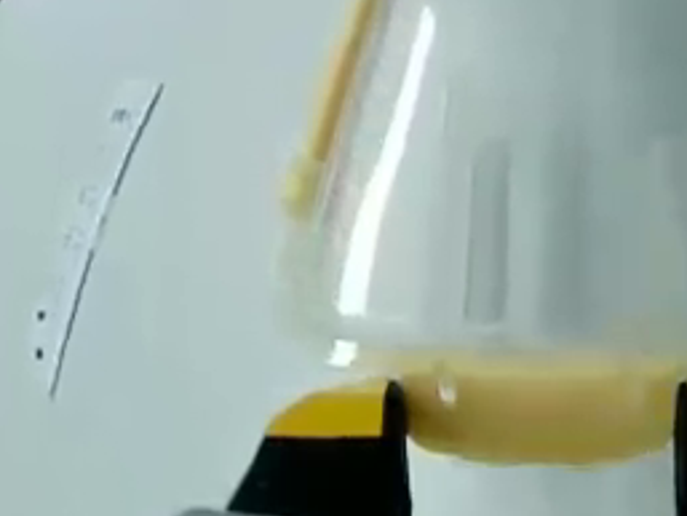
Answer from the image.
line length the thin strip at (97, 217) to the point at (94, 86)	18.1 cm
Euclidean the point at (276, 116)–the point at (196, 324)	16.9 cm
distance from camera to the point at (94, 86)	55.3 cm
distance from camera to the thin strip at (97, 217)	45.6 cm
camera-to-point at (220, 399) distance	34.4 cm
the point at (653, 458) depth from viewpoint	23.7 cm
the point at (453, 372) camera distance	11.9 cm
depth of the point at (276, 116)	42.6 cm
